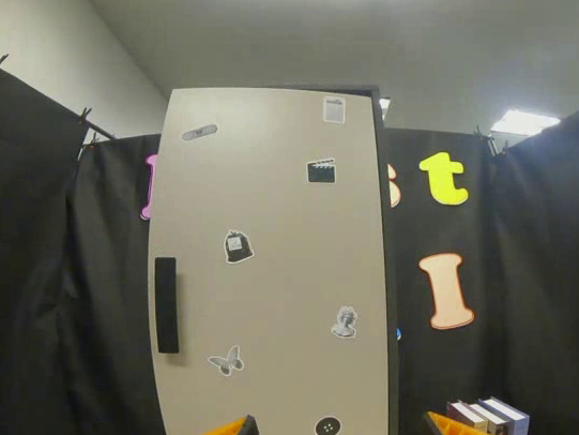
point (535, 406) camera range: 80 centimeters.
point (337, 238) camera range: 44 centimeters.
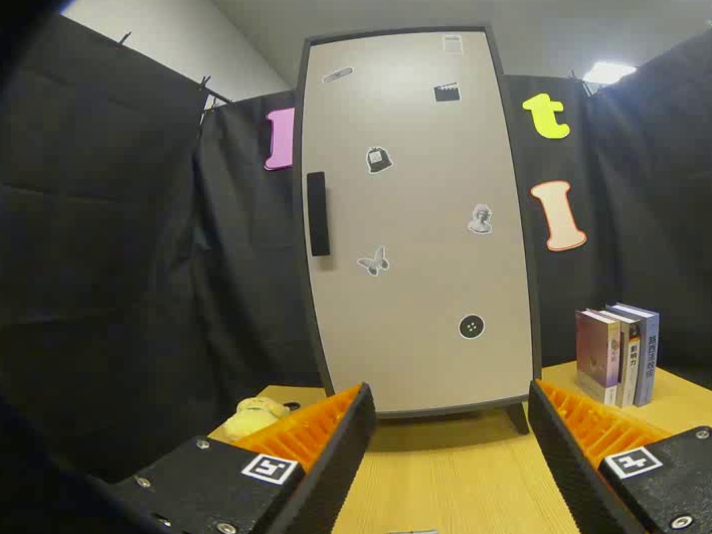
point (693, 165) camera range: 58 centimeters.
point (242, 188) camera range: 125 centimeters.
